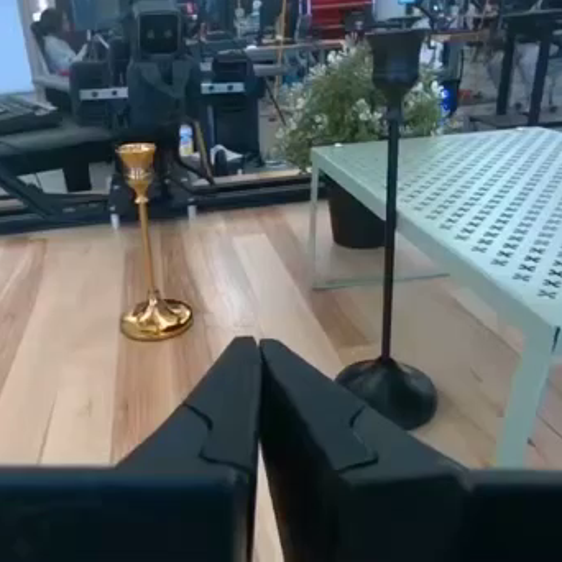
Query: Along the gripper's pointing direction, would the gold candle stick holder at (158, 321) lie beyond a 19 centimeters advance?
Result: yes
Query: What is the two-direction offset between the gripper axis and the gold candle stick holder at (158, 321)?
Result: left by 5.4 centimeters; down by 15.3 centimeters
